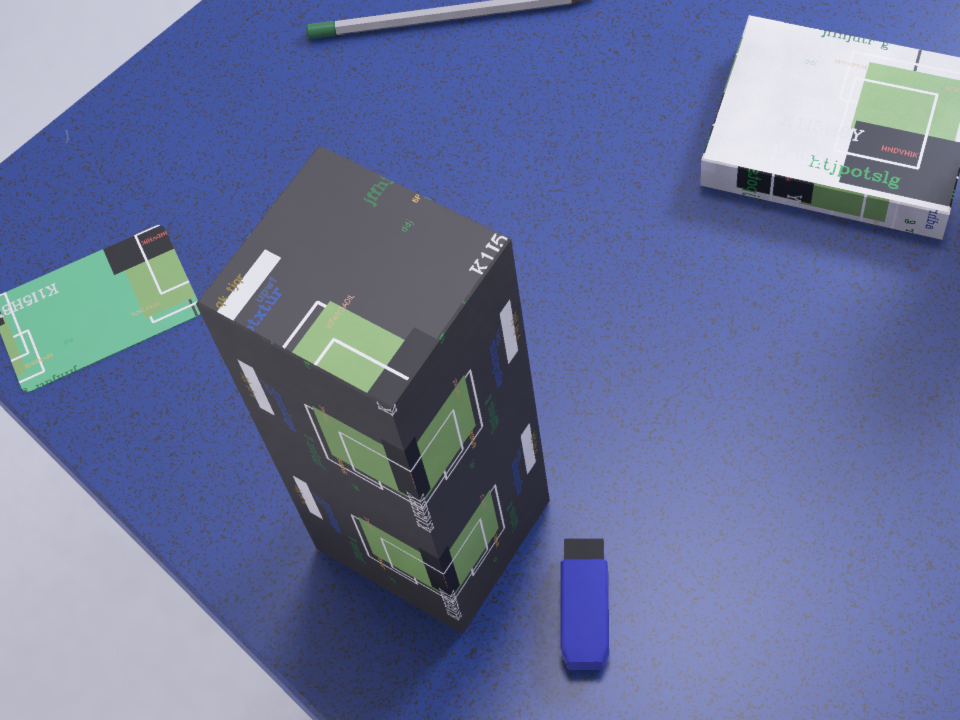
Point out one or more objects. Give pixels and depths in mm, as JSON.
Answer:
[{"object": "card", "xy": [95, 308], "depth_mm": 761}, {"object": "box", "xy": [839, 127], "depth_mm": 743}]

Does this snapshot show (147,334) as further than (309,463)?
Yes

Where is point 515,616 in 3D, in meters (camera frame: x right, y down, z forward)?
(0.014, 0.103, 0.676)

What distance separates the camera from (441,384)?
52.0 cm

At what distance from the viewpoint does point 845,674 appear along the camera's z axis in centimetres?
65.2

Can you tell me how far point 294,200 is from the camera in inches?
20.83

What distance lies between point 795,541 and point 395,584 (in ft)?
0.530

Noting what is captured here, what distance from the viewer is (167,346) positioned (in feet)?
2.458

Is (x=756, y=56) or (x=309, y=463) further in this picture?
(x=756, y=56)

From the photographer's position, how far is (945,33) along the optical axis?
78.8 cm

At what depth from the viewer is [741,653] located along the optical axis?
0.660 m

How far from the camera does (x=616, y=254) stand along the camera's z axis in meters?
0.749

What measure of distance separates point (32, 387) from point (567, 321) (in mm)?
237

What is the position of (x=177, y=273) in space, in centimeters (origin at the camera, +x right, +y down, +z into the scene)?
(-13.7, -3.9, 76.5)

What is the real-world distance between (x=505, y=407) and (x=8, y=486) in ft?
3.746

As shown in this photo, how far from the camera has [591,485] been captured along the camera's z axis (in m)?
0.699

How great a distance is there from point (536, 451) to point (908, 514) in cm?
15.7

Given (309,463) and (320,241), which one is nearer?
(320,241)
